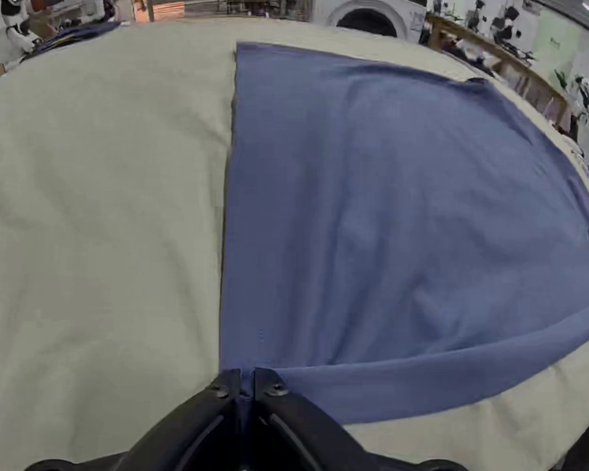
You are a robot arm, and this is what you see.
From the camera's point of view, which is nearer: the spot at pixel [90, 225] or the spot at pixel [73, 51]? the spot at pixel [90, 225]
Along the viewing direction, how far away is the spot at pixel [288, 124]? Write numbers in words. twenty-two centimetres
How far would I have to move to get from the spot at pixel [324, 159] to the spot at pixel [73, 51] in a straight line? Write numbers in words. sixty-nine centimetres
The spot at pixel [288, 29] closer than the spot at pixel [57, 107]? no
Is the gap between the camera and the spot at pixel [324, 159] smaller than 40 centimetres? yes
How far off is the spot at pixel [373, 145] from whoever took this picture? Write numbers in words. twenty-three centimetres
What's the distance between the spot at pixel [90, 225] and the spot at pixel [288, 29]? Write numbers in words. sixty-seven centimetres
